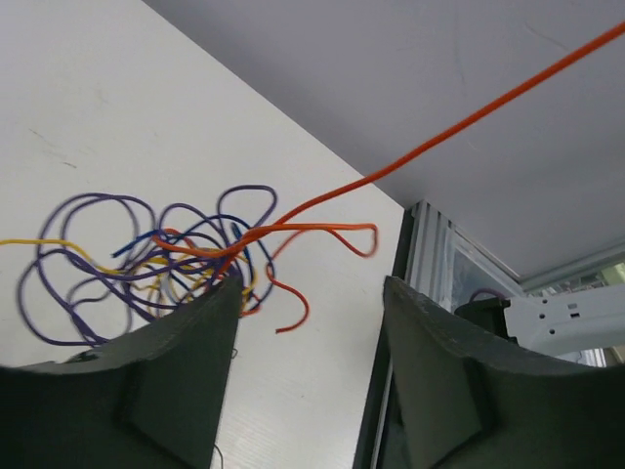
pixel <128, 343> depth value - 82 millimetres
lens-to-pixel <576, 181> distance - 614 millimetres
Distance (pixel <35, 358>, pixel <263, 35>) - 516 millimetres
3D distance between pixel <3, 264> and pixel <283, 316> - 267 millimetres
3D distance between pixel <128, 343> and pixel <576, 181> - 716 millimetres
range to pixel <283, 316> - 446 millimetres
